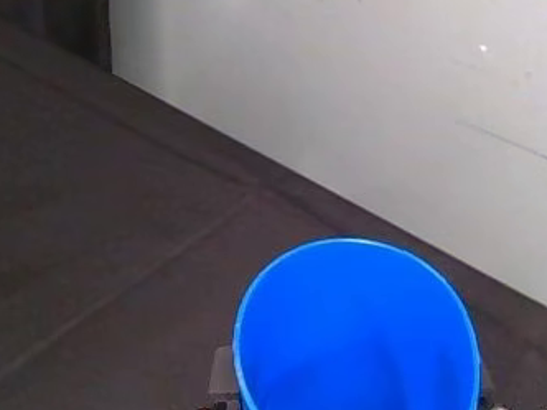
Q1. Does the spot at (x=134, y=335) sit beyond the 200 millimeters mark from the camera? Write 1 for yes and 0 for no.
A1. 1

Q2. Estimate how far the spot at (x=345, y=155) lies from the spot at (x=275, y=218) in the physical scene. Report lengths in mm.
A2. 376 millimeters.

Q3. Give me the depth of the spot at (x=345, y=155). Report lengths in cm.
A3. 83.5 centimeters.

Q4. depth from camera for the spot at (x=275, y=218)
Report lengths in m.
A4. 0.478 meters.

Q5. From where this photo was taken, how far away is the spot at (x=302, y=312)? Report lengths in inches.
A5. 7.2 inches.

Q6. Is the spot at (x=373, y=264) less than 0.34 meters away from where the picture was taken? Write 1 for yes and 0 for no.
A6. 1

